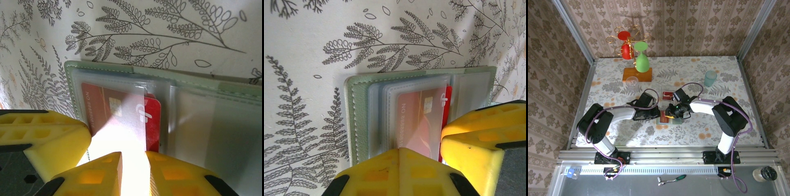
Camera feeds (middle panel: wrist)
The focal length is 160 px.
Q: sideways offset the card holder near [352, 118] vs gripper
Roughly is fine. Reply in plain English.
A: Compared with the fingertips, the card holder near [352, 118] sits off to the side by 25 millimetres to the left.
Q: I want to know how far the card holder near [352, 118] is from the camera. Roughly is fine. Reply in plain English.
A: Judging by eye, the card holder near [352, 118] is 83 millimetres from the camera.
